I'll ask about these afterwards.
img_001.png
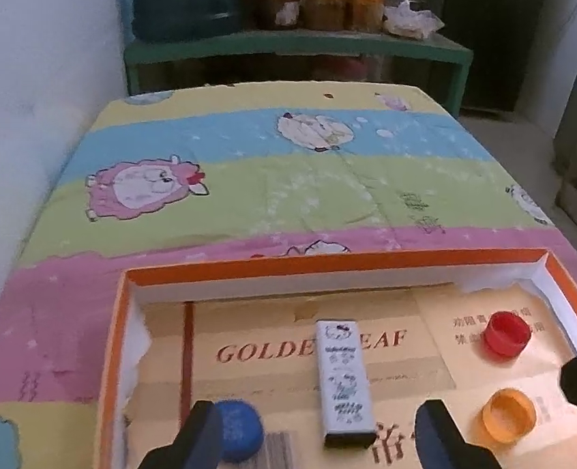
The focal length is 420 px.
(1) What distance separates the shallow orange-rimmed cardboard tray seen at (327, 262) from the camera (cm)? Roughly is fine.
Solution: ~26 cm.
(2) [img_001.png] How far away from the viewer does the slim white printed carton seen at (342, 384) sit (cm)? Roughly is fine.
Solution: ~20 cm.
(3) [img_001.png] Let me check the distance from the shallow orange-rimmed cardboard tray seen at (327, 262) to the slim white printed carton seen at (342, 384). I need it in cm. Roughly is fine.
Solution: ~8 cm.
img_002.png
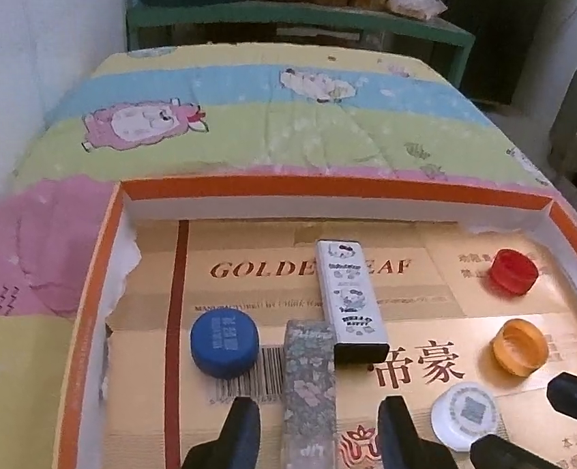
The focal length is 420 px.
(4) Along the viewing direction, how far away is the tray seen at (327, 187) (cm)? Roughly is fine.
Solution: ~25 cm.
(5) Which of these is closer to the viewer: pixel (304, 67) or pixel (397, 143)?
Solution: Pixel (397, 143).
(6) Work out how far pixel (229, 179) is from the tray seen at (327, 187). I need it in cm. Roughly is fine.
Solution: ~6 cm.
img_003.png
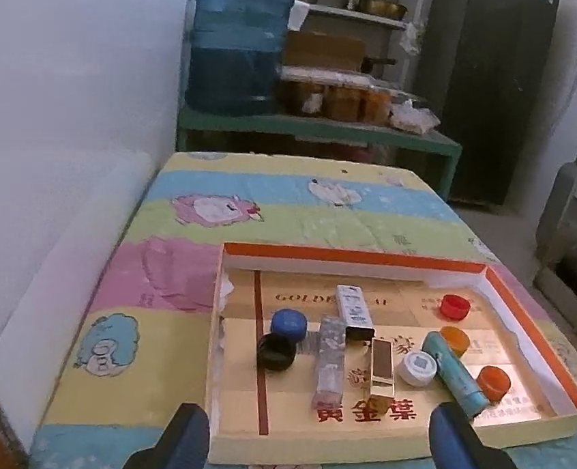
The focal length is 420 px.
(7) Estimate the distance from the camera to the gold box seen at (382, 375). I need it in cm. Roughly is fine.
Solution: ~28 cm.
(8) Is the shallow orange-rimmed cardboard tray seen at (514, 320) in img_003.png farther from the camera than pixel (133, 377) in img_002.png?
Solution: Yes.
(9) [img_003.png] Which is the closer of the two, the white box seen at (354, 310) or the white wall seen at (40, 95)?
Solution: The white wall.
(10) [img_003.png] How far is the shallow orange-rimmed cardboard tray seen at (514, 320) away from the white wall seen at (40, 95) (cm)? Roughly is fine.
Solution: ~46 cm.
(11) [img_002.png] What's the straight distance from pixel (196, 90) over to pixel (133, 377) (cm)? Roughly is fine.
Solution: ~34 cm.
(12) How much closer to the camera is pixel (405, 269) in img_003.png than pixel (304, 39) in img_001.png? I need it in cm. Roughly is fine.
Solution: 41 cm.
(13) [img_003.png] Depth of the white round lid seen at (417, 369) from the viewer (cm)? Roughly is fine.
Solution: ~30 cm.
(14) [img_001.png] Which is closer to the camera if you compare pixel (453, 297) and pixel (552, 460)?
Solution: Pixel (552, 460).
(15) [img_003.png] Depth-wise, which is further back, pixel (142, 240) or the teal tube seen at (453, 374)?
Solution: Pixel (142, 240).
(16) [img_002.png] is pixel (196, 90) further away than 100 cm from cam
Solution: No.
